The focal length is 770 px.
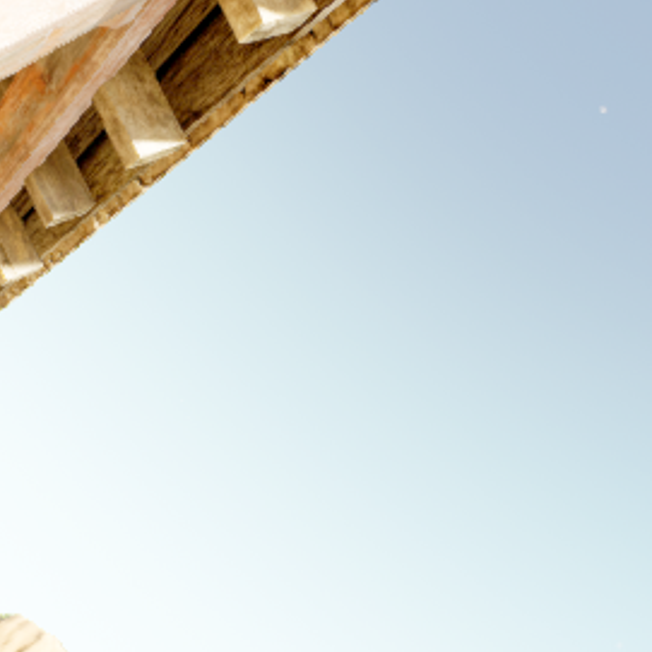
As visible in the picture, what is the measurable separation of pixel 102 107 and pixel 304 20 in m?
0.75

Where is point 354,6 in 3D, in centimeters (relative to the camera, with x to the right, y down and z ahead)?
(6, -75, 173)

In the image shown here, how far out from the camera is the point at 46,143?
240 cm

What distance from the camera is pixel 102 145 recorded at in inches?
104

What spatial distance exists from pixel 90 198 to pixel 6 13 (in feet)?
5.30

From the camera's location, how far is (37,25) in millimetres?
1268

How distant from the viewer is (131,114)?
2.19 m

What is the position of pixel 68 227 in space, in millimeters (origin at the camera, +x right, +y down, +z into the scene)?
(-1056, -416, 3053)

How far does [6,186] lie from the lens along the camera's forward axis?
2.60 meters

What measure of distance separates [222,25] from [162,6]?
0.22 metres

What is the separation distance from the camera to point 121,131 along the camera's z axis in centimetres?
219

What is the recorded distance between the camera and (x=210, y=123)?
2.25 m

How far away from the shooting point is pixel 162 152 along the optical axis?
7.45 feet

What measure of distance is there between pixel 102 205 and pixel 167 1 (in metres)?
1.20

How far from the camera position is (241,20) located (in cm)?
168

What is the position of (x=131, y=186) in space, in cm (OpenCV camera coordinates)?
(-71, -52, 270)
